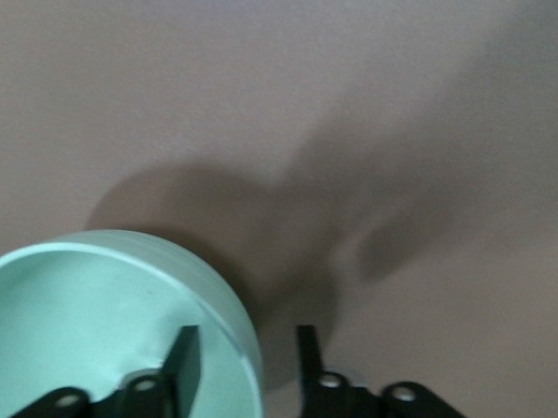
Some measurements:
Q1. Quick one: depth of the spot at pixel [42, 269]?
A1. ~17.2 centimetres

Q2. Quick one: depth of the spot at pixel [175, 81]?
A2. ~17.5 centimetres

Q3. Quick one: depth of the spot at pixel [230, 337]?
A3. ~14.2 centimetres

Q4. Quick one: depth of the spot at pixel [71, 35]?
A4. ~17.5 centimetres

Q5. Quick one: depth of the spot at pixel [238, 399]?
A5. ~17.7 centimetres

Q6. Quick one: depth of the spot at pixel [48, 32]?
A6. ~17.6 centimetres

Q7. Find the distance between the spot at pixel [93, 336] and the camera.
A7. ~19.2 centimetres

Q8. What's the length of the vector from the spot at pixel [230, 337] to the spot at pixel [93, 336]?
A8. ~8.6 centimetres

